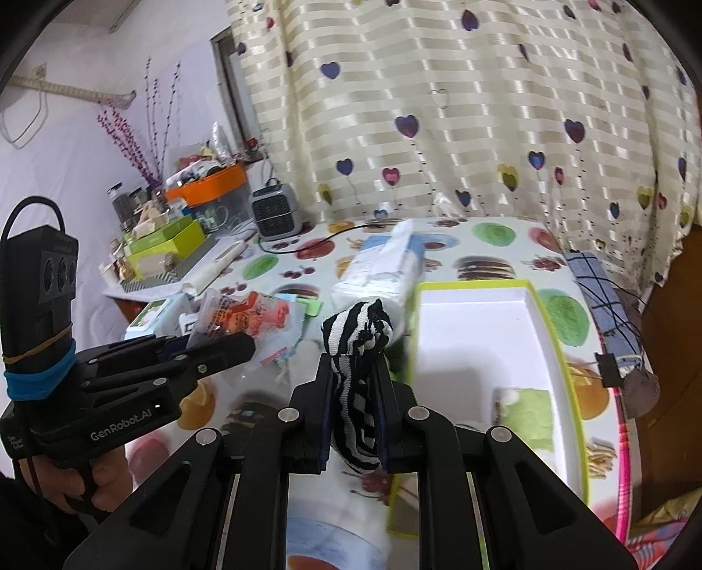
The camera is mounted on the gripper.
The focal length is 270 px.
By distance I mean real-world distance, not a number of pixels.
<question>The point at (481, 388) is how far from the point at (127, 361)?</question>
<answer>~29.6 centimetres</answer>
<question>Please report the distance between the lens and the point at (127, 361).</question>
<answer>~12.8 centimetres</answer>
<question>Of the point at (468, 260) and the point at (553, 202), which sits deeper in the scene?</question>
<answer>the point at (553, 202)</answer>
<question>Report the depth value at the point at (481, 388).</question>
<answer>~23.0 centimetres</answer>
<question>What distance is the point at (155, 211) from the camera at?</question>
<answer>~83.6 centimetres</answer>
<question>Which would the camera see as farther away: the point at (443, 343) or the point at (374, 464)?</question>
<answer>the point at (443, 343)</answer>
